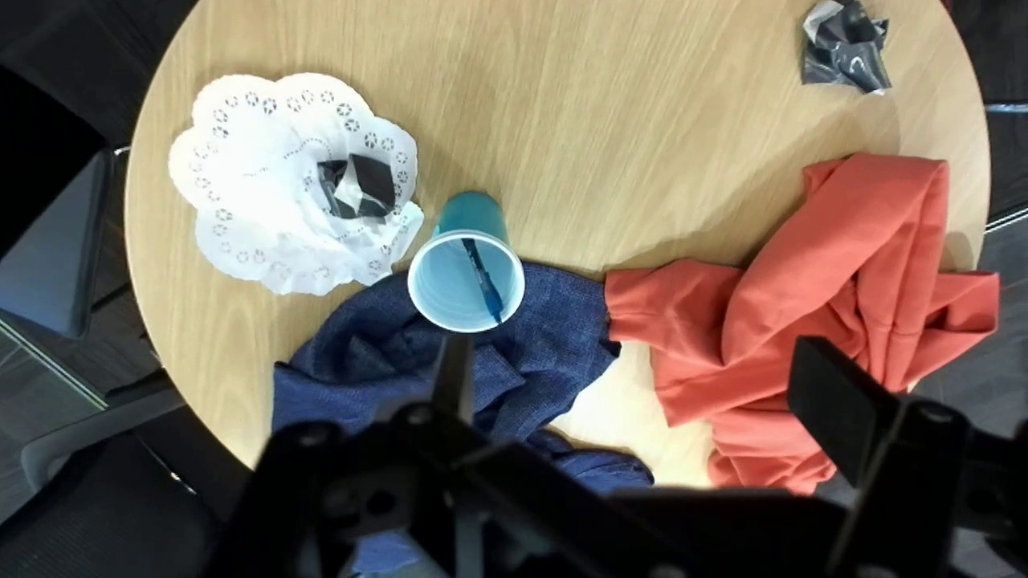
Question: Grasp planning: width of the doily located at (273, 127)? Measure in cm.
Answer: About 22.2 cm, judging by the image.

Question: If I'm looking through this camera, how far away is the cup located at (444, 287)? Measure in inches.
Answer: I'd estimate 21.4 in.

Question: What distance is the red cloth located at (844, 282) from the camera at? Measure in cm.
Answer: I'd estimate 57.9 cm.

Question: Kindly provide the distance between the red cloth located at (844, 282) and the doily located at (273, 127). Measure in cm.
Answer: It's about 55.9 cm.

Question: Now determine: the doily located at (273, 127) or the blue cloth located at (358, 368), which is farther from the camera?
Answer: The blue cloth, by depth.

